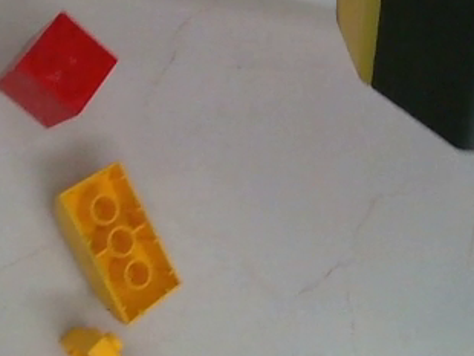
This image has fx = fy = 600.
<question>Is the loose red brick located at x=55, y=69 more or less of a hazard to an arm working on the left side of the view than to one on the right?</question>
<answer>more</answer>
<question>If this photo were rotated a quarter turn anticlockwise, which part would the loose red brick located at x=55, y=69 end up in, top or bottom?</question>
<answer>bottom</answer>
